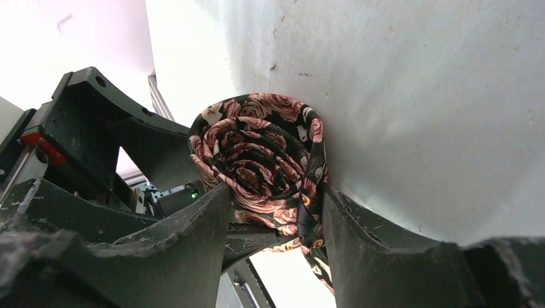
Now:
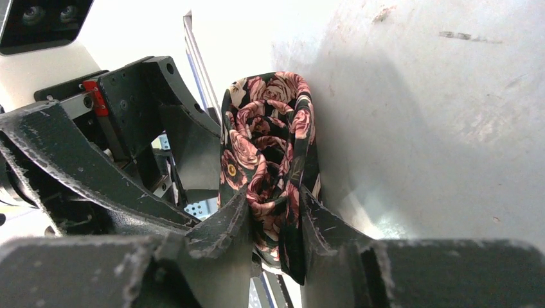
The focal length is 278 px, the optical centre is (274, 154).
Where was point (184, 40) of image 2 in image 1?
[150, 96]
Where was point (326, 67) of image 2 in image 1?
hidden
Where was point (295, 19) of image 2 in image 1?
[231, 72]
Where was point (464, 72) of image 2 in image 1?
[310, 92]
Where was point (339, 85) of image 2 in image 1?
hidden
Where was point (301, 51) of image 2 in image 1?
[238, 92]
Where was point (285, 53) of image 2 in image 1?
[228, 95]
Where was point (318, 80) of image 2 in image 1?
hidden
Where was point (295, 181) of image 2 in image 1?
moved
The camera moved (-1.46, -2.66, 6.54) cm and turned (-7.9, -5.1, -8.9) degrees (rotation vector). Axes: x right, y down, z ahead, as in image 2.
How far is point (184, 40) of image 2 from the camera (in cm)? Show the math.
Same point in image 1: (150, 96)
Lens distortion: small
Corrected for the turn = (150, 96) rotated by (7.9, 5.1, 8.9) degrees = (187, 40)
Parallax in x = 187 − 184 = 3 px, too small to triangulate
Depth by eye ≈ 54.7 cm
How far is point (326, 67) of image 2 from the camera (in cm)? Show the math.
Same point in image 1: hidden, so can't triangulate
Depth by eye ≈ 13.8 cm
